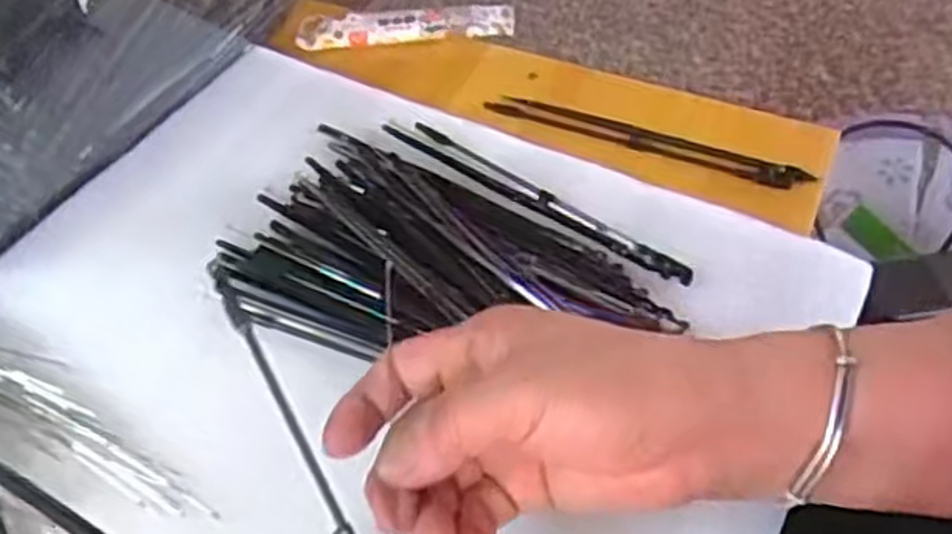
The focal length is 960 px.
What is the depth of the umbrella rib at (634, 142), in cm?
53.0
